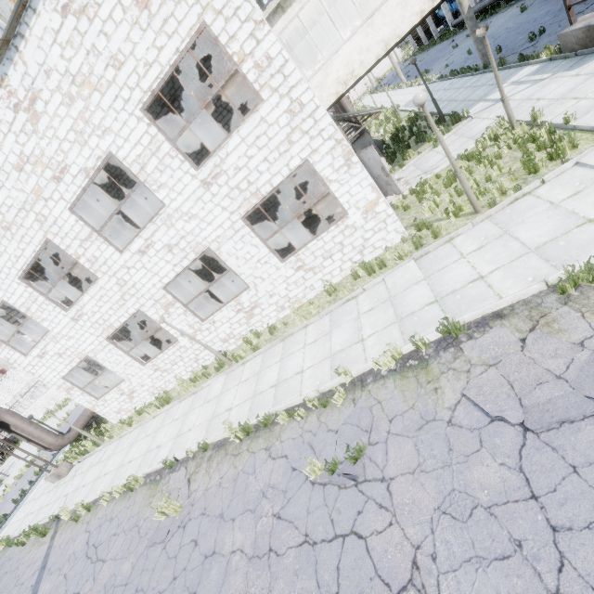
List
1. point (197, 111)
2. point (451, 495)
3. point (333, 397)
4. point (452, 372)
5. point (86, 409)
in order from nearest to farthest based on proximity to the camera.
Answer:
point (451, 495) < point (452, 372) < point (333, 397) < point (197, 111) < point (86, 409)

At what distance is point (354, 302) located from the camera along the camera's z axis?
9.13 meters

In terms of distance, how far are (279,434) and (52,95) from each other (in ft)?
36.6

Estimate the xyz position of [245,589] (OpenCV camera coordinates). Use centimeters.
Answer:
(-87, 497, 504)

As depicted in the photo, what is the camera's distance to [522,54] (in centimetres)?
1372

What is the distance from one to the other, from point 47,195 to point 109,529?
11.1 meters

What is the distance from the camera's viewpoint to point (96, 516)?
10.7 metres

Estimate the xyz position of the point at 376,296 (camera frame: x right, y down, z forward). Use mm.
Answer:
(2279, -13, 8531)

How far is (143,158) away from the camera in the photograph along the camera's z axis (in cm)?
907

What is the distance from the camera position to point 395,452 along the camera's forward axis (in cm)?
496

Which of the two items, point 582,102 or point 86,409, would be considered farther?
point 86,409

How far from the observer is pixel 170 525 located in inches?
297

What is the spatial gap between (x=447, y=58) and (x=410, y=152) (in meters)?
22.5

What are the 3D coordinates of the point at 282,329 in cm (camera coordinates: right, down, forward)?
(-54, 124, 1114)

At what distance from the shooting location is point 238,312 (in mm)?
12016

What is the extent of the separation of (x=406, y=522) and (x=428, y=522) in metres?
0.32

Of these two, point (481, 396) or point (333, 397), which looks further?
point (333, 397)

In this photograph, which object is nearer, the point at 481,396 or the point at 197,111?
the point at 481,396

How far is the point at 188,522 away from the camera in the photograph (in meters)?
7.16

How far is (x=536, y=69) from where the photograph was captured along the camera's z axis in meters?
12.2

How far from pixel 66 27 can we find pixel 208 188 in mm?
4923

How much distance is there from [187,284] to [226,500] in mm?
18189

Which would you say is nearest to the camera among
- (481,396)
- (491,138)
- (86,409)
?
(481,396)
